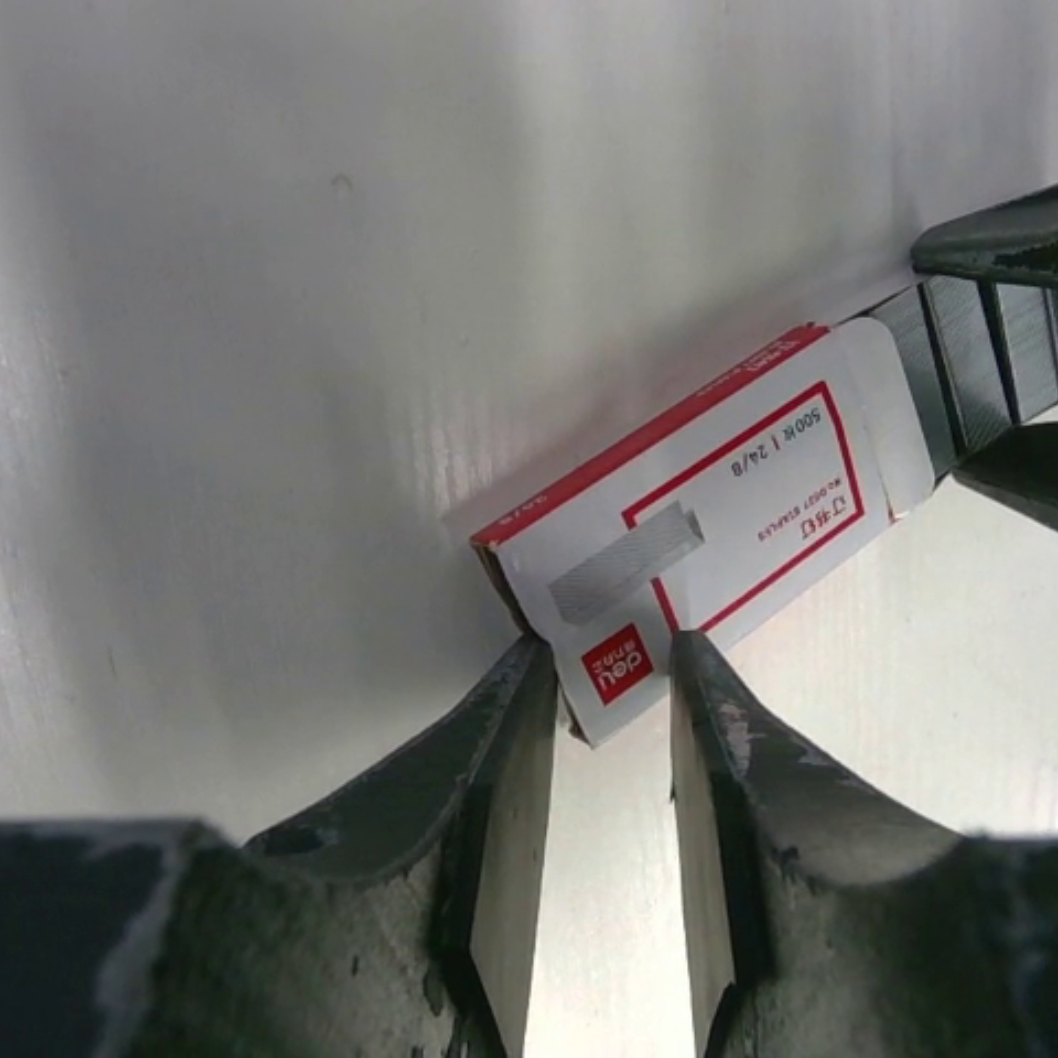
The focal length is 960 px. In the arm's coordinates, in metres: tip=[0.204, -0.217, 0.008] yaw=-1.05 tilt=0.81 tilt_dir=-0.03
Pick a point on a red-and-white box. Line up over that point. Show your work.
Red-and-white box: pixel (697, 523)
Spot straight below the gripper: (606, 651)
Gap right in the image ≈ 0.013 m
Gap up in the image ≈ 0.020 m
Image right, in the arm's axes = (cos(yaw), sin(yaw)) = (cos(-1.05), sin(-1.05)) = (0.498, -0.867)
Image up, in the arm's axes = (-sin(yaw), cos(yaw)) = (0.867, 0.498)
Move = gap right × image right + gap up × image up = 0.013 × (0.498, -0.867) + 0.020 × (0.867, 0.498) = (0.024, -0.001) m
New position = tip + move = (0.204, -0.217) + (0.024, -0.001) = (0.228, -0.218) m
Distance to move = √(0.024² + (-0.001)²) = 0.024 m
Lined up already (within 0.02 m)? 0.024 ≥ 0.02, so no
